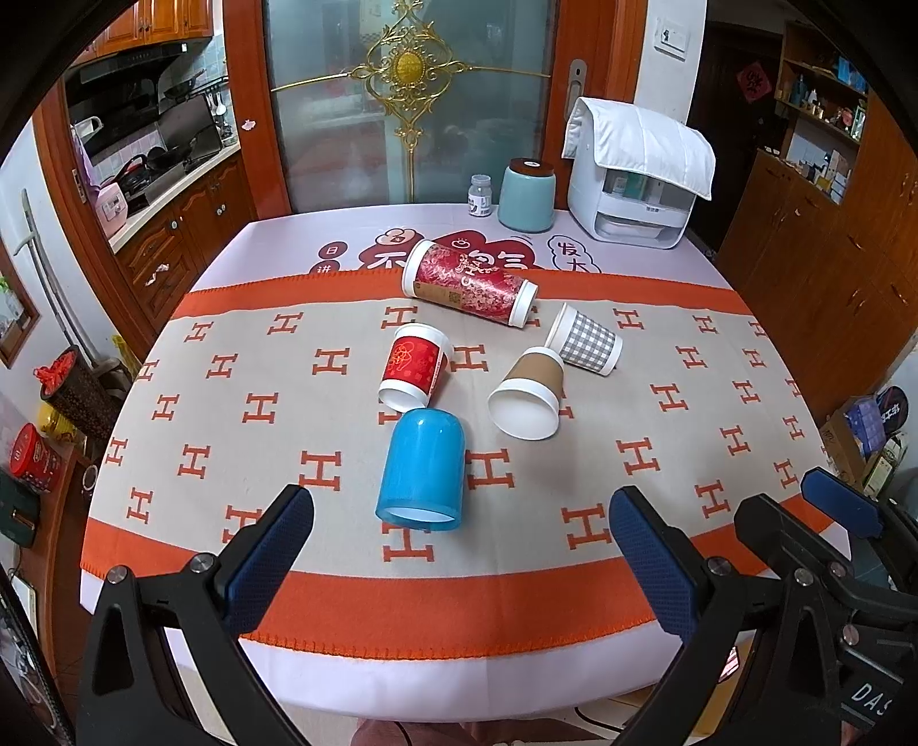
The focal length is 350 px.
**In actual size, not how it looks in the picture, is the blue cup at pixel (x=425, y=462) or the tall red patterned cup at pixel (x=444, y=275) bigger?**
tall red patterned cup

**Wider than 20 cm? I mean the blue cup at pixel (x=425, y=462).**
no

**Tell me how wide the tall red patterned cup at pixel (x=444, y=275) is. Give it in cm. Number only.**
7.0

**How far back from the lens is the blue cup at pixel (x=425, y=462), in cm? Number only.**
29.8

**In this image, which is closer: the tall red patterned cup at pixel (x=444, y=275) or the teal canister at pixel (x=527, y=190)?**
tall red patterned cup

